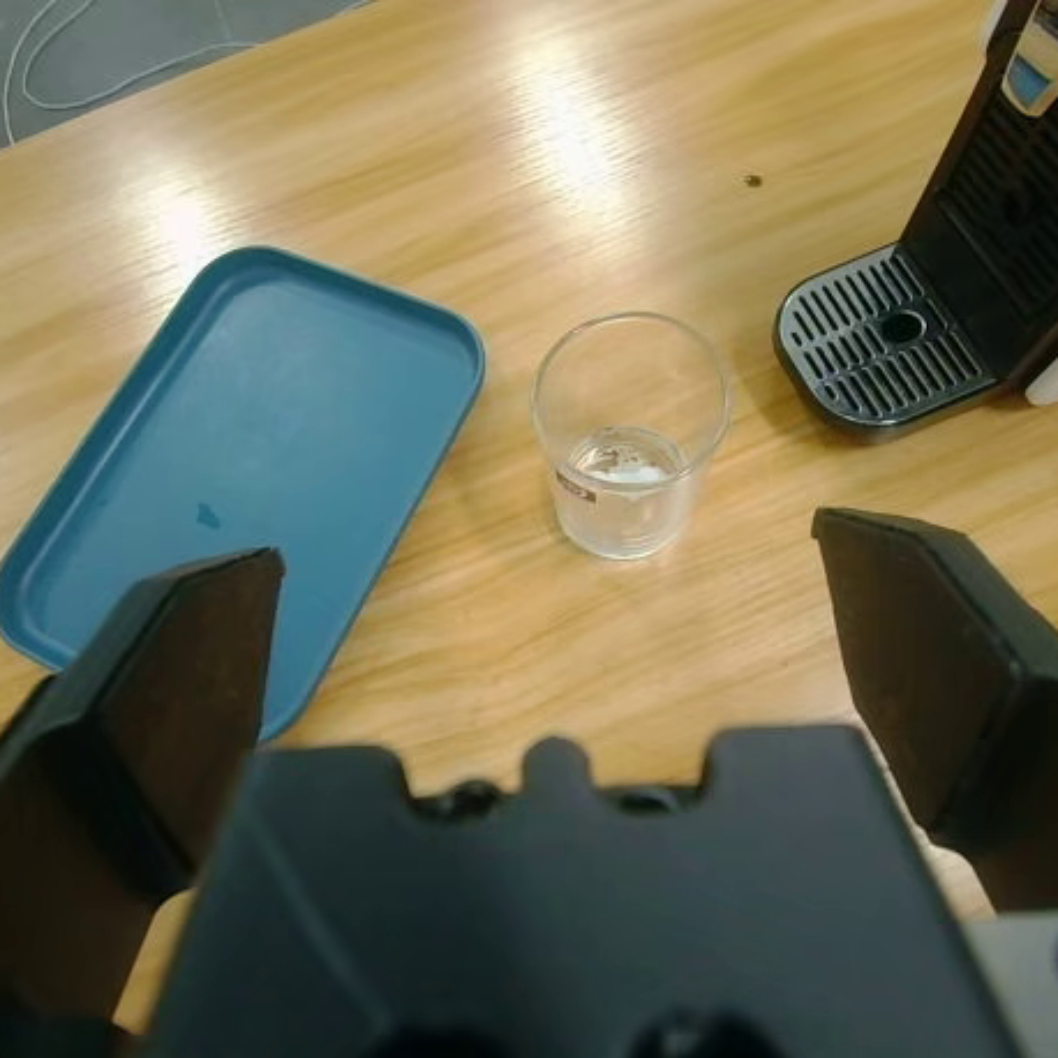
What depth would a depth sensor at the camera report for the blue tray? 0.349 m
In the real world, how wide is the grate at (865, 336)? 0.071 m
